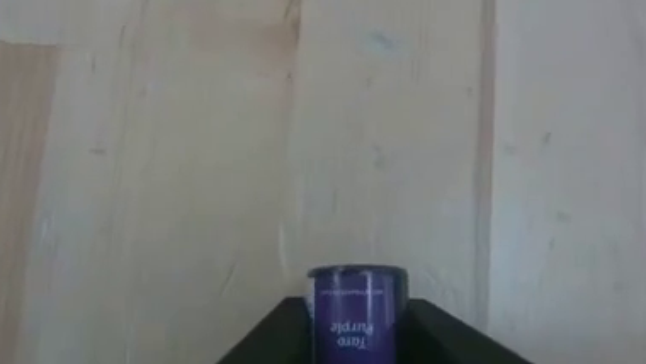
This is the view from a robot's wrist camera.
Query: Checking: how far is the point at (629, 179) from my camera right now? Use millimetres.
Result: 116 millimetres.
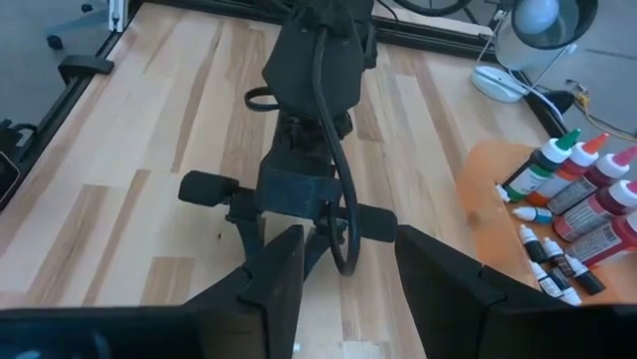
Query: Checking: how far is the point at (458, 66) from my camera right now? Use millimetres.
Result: 654 millimetres.
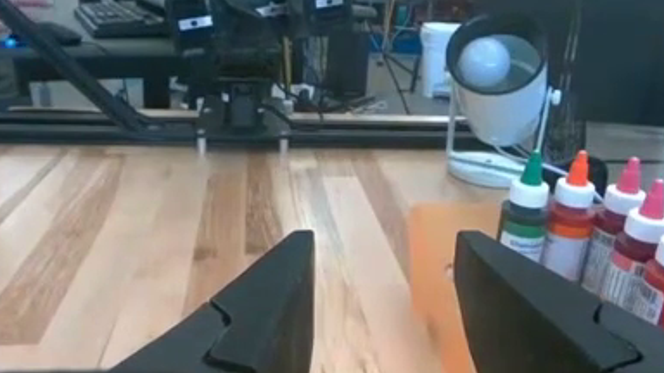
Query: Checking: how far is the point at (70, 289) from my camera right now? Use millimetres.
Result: 424 millimetres.
